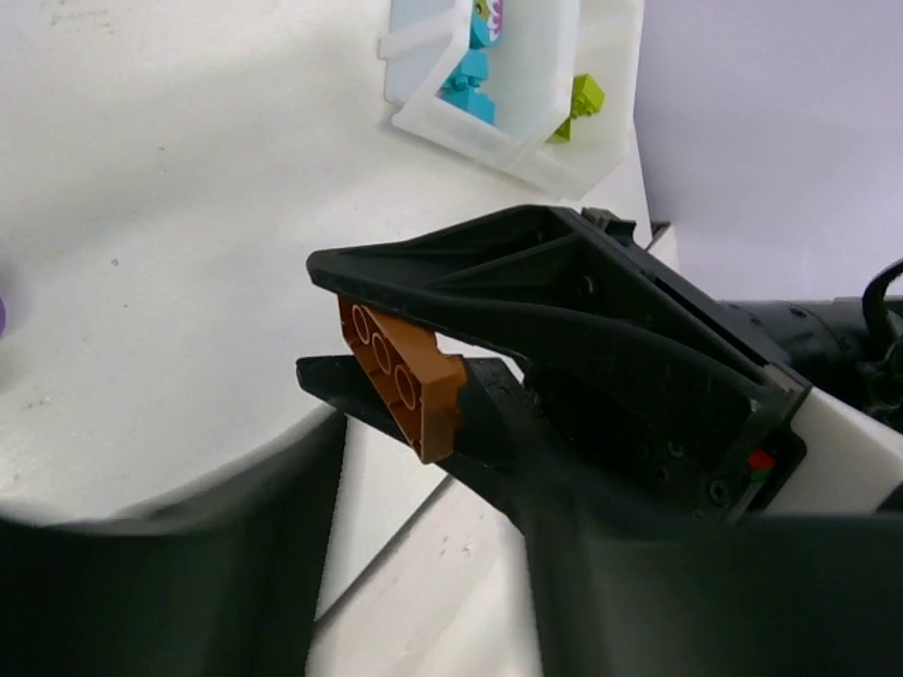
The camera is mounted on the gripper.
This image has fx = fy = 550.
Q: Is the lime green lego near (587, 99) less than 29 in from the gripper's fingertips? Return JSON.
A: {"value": true}
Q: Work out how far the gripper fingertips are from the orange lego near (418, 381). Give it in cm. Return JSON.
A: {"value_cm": 0.8}
